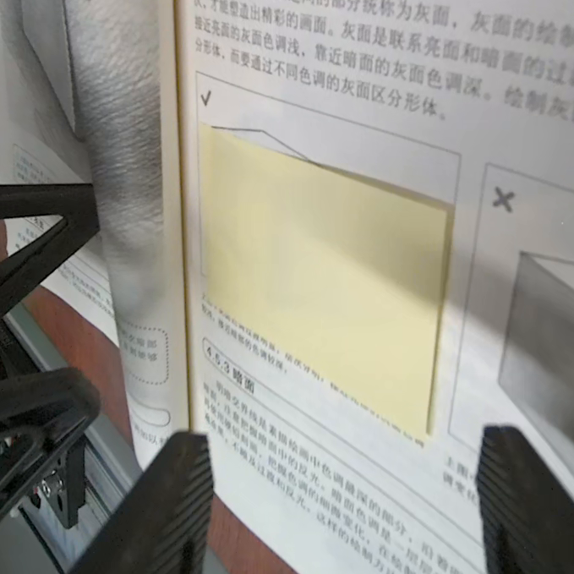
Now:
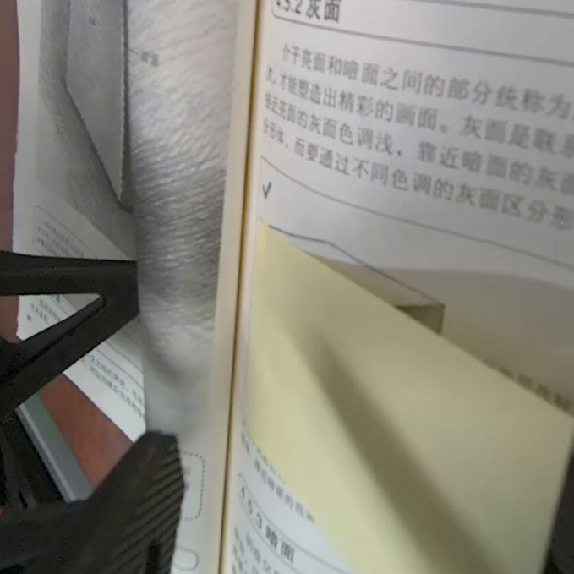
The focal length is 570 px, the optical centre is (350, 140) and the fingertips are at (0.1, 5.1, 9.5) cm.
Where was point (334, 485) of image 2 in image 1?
[285, 322]
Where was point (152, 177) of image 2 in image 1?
[96, 97]
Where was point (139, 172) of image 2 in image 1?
[84, 95]
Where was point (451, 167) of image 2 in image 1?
[337, 64]
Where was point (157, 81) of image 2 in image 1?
[91, 13]
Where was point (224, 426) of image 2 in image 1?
[181, 302]
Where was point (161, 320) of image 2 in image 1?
[117, 220]
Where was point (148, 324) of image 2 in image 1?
[106, 226]
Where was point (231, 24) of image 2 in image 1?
out of view
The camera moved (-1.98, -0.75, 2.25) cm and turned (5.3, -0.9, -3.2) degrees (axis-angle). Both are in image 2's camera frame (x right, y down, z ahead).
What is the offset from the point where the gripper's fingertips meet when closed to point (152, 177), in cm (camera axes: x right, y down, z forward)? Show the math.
Match in image 1: (96, 97)
Lens distortion: small
With the camera's turn undone = (96, 97) rotated by (-5.3, 0.9, 3.2) degrees = (109, 136)
Shift in x = 109 - 152 = -43 px
Pixels from centre = 109 - 350 = -241 px
Depth = (focal length * move right - pixels from centre * move ahead) / shift = (570 * (-1.98) - (-241) * 2.25) / (-43) = (-1128.6 - (-542.25)) / (-43) = -586.35 / (-43) = 13.6 cm
Right of the camera = (x - centre x) * depth / focal length = (152 - 350) * 13.6 / 570 = -4.7 cm
Down from the camera = (y - centre y) * depth / focal length = (177 - 140) * 13.6 / 570 = 0.9 cm
Offset = (right, down, depth) - fingertips = (-4.7, 0.9, 13.6) - (0.1, 5.1, 9.5) = (-4.8, -4.2, 4.1) cm
Between the fingers? no
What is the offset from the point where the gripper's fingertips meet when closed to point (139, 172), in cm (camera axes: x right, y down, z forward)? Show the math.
Match in image 1: (84, 95)
Lens distortion: small
With the camera's turn undone = (84, 95) rotated by (-5.3, 0.9, 3.2) degrees = (97, 134)
Shift in x = 97 - 139 = -42 px
Pixels from centre = 97 - 350 = -253 px
Depth = (focal length * move right - pixels from centre * move ahead) / shift = (570 * (-1.98) - (-253) * 2.25) / (-42) = (-1128.6 - (-569.25)) / (-42) = -559.35 / (-42) = 13.3 cm
Right of the camera = (x - centre x) * depth / focal length = (139 - 350) * 13.3 / 570 = -4.9 cm
Down from the camera = (y - centre y) * depth / focal length = (172 - 140) * 13.3 / 570 = 0.7 cm
Offset = (right, down, depth) - fingertips = (-4.9, 0.7, 13.3) - (0.1, 5.1, 9.5) = (-5.0, -4.4, 3.8) cm
Between the fingers? no
